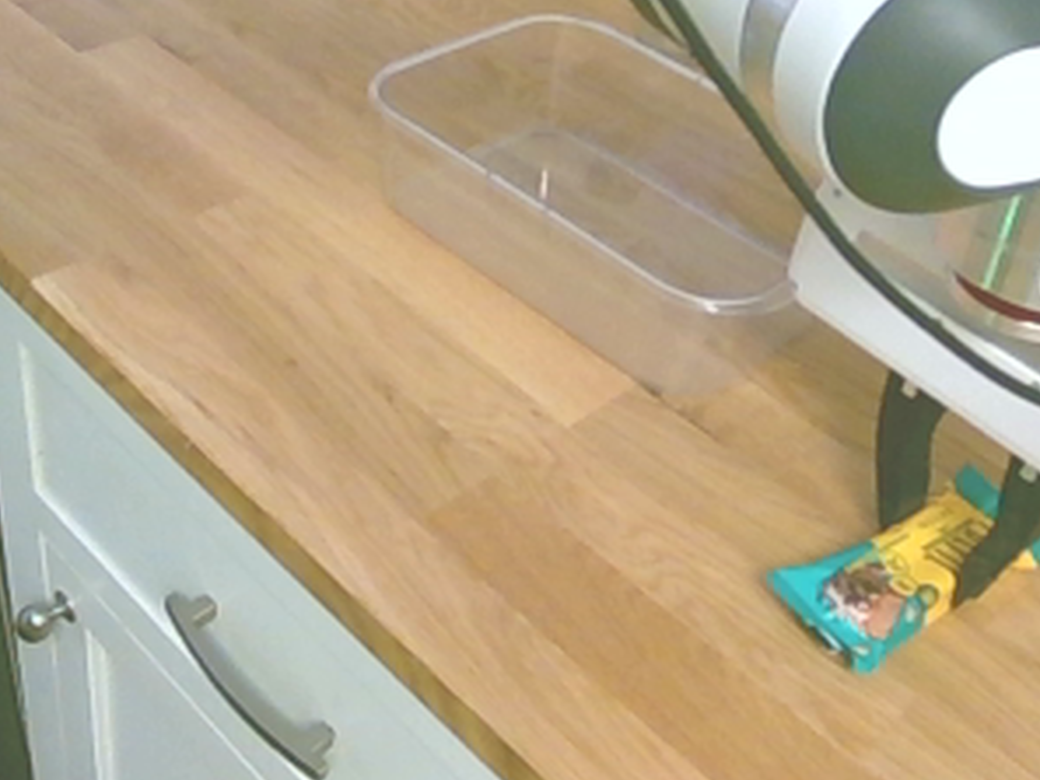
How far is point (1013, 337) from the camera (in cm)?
50.2
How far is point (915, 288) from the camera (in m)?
0.534
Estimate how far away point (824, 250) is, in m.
0.567
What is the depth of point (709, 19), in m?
0.429
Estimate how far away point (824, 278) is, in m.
0.572
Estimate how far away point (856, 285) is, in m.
0.558
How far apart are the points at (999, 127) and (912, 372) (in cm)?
19.5
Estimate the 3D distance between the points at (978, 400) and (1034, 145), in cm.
17.0
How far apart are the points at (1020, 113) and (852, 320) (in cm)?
20.4
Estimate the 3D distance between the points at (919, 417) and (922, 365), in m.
0.032
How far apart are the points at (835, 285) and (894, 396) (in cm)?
5.4
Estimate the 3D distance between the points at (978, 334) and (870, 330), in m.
0.053
